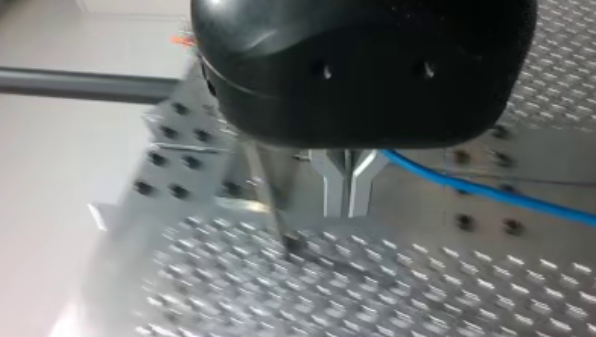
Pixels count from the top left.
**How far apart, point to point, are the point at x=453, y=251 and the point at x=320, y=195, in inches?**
4.0 in.

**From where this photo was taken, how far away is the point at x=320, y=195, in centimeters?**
34.4 cm.

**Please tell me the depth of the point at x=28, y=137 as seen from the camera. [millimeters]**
1544 mm.

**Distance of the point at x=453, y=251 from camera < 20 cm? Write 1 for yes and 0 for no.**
0

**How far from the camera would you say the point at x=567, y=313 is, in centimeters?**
26.9 cm.

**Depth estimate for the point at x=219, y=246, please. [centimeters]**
32.4 cm.

